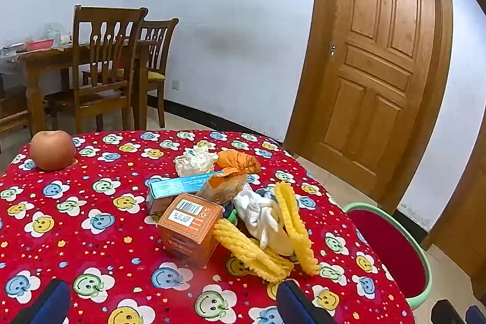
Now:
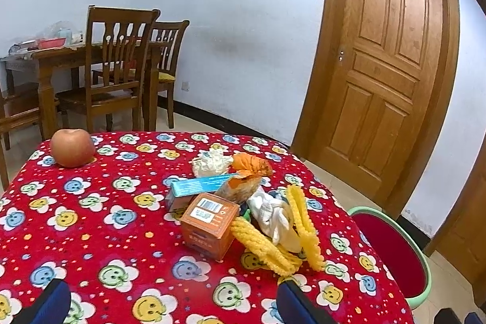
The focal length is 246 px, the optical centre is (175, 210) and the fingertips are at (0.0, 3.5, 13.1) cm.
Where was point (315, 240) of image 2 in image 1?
[306, 243]
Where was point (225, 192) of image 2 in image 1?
[206, 192]
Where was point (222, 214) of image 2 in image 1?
[202, 216]
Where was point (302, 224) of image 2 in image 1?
[292, 226]
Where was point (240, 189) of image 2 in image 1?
[223, 189]
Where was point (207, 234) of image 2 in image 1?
[186, 239]
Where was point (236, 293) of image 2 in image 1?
[220, 302]
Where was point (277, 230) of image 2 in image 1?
[265, 232]
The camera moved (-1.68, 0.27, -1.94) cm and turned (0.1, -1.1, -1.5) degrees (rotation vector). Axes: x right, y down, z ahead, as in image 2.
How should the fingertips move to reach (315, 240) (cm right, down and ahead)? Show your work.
Match in image 1: (306, 243)
Lens distortion: too large to triangulate
Estimated depth ≈ 20.4 cm
Right of the camera ≈ 13.2 cm
Down from the camera ≈ 2.9 cm
Offset = (right, down, depth) − fingertips = (13.2, 2.9, 20.4) − (0.0, 3.5, 13.1) = (13.2, -0.6, 7.3) cm
Is that point where the fingertips would close? no
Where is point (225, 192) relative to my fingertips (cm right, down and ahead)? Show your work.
Match in image 1: (206, 192)
Lens distortion: small
Corrected for the turn = (206, 192) rotated by (-0.1, 1.1, 1.5) degrees = (211, 193)
Disparity in x = 211 − 225 = -14 px
Pixels from centre = 211 − 175 = 36 px
Depth = (focal length × move right − pixels from centre × move ahead) ÷ disparity = (246 × (-1.68) − 36 × (-1.94)) ÷ (-14) = (-413.28 − (-69.84)) ÷ (-14) = -343.44 ÷ (-14) = 24.5 cm
Right of the camera = (x − centre x) × depth ÷ focal length = (225 − 175) × 24.5 ÷ 246 = 5.0 cm
Down from the camera = (y − centre y) × depth ÷ focal length = (192 − 210) × 24.5 ÷ 246 = -1.8 cm
Offset = (right, down, depth) − fingertips = (5.0, -1.8, 24.5) − (0.0, 3.5, 13.1) = (5.0, -5.3, 11.4) cm
Is that point where the fingertips would close? no
